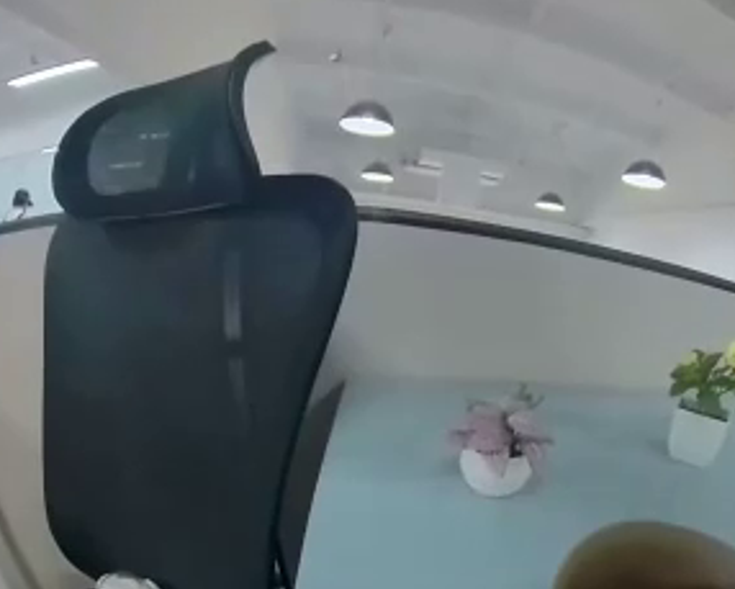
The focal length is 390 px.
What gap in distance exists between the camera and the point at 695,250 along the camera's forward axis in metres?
3.76

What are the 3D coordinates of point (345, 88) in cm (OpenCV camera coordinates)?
(-40.5, -256.9, 518.5)

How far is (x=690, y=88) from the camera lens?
126.90 inches

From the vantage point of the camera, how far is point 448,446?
382 millimetres

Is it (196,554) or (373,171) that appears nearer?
(196,554)

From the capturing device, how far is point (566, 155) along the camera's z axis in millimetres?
5037

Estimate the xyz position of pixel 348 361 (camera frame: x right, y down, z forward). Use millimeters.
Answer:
(-32, 100, 622)

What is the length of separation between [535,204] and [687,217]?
219.0 centimetres

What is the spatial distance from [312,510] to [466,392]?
33.0cm

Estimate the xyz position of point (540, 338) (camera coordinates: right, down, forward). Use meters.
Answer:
(0.279, 0.063, 0.600)

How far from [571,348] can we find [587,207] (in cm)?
558.3

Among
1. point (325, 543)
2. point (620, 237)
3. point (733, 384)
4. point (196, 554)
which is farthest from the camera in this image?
point (620, 237)

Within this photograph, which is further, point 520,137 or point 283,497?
point 520,137

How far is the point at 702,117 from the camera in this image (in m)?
3.46

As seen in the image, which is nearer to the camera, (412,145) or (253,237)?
(253,237)

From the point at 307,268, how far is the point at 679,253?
211.02 inches

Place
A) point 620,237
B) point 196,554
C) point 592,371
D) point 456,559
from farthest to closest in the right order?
point 620,237 → point 592,371 → point 196,554 → point 456,559

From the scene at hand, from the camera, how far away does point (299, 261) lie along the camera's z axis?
0.38 metres

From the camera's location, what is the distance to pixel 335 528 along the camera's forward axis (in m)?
0.26

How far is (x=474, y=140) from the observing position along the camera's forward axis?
213.87 inches

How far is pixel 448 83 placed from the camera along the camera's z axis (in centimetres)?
471.5

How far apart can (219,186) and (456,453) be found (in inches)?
13.47

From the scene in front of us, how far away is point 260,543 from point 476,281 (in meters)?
0.45
